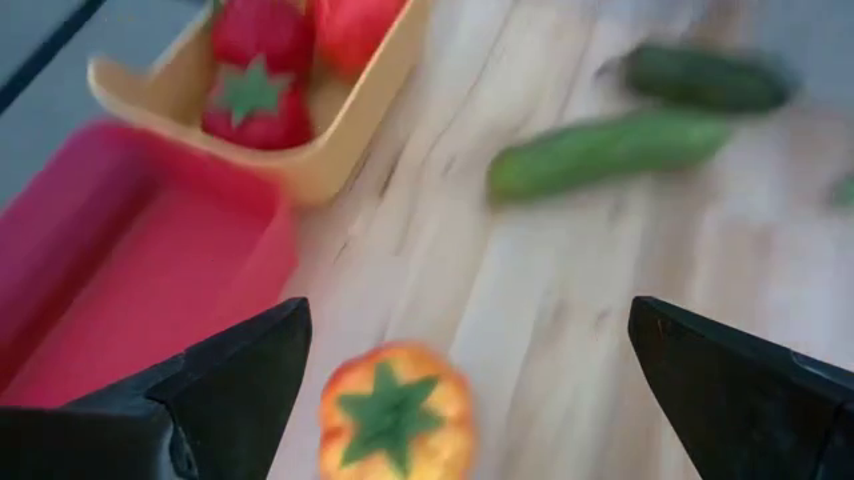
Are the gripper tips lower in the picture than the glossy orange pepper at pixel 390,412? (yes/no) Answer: No
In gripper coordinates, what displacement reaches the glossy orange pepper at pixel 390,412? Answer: Left by 2.8 cm, down by 7.4 cm, forward by 5.1 cm
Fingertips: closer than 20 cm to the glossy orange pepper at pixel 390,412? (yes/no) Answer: Yes
